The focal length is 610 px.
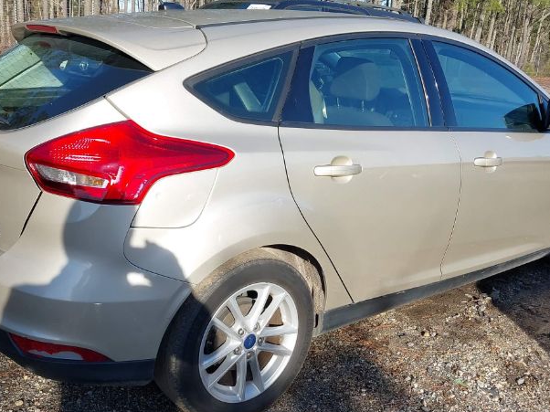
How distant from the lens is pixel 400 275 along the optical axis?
318 centimetres

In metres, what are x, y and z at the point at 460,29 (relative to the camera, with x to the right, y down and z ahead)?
(13.13, -12.46, 43.81)

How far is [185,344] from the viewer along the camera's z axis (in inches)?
92.0

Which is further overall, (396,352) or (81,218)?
(396,352)

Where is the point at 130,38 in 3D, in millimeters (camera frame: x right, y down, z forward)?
(-587, -677, 2484)

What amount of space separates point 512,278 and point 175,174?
326cm

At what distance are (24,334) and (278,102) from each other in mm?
1367

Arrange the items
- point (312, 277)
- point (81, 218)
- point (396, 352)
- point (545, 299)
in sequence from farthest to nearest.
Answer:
point (545, 299)
point (396, 352)
point (312, 277)
point (81, 218)

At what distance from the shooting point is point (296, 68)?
275 cm

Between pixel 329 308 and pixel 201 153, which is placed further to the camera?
pixel 329 308

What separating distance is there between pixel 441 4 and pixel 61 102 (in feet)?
125

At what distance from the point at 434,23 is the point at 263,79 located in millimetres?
37938

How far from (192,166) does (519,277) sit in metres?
3.26

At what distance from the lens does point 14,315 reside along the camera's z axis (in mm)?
2208

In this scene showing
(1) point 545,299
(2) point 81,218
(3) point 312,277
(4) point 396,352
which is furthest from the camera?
(1) point 545,299

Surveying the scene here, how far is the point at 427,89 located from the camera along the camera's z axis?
329cm

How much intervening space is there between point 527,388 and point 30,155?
2.56 m

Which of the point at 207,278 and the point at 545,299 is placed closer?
the point at 207,278

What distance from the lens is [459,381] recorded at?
3110 mm

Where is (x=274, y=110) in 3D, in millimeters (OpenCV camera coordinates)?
(-2, -404, 2614)

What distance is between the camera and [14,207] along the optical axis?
2.28m

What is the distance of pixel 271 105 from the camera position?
2.62 m

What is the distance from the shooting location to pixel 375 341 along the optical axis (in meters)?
3.48
